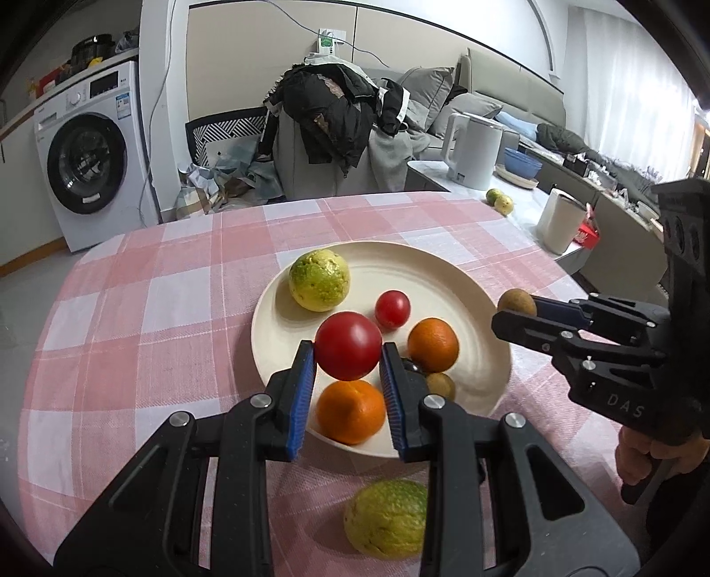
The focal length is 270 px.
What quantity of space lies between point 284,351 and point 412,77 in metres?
1.603

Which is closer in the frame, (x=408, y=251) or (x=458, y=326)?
(x=458, y=326)

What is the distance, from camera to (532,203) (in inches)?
29.37

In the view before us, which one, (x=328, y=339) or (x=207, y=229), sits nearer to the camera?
(x=328, y=339)

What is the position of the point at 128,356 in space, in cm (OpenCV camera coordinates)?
(-18.8, 6.8, 17.1)

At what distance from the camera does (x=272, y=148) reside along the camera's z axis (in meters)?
1.271

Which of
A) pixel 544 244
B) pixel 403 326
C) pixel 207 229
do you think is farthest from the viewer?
pixel 544 244

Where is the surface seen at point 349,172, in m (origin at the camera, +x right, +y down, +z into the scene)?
(0.009, -0.426, 1.059)

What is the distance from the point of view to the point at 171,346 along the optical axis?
0.616 ft

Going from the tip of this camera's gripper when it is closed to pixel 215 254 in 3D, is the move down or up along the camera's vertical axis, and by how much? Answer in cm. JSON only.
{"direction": "up", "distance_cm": 6.0}

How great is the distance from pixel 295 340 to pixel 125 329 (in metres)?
0.169

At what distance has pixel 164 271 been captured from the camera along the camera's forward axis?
25.3cm

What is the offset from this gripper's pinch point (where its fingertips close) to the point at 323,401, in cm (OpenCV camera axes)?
(-1.3, 3.5, 1.1)

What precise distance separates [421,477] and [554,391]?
0.146m

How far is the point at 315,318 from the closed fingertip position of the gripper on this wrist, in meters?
0.093

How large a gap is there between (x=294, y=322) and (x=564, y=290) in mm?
338

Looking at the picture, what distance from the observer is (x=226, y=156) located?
143.8cm

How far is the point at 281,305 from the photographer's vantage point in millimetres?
218

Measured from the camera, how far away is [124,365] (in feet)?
0.538

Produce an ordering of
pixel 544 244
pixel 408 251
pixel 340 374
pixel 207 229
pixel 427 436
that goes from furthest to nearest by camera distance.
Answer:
1. pixel 544 244
2. pixel 207 229
3. pixel 408 251
4. pixel 340 374
5. pixel 427 436

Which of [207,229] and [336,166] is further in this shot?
[336,166]

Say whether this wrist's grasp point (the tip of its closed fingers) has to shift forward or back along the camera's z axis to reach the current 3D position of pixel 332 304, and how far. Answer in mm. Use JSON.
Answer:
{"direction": "forward", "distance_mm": 77}

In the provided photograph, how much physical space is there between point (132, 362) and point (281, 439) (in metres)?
0.191

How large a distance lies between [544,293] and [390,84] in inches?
48.87

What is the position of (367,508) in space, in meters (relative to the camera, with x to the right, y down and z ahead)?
(0.009, 0.106, 0.091)

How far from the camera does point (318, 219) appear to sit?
0.349 meters

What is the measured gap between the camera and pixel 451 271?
24.7cm
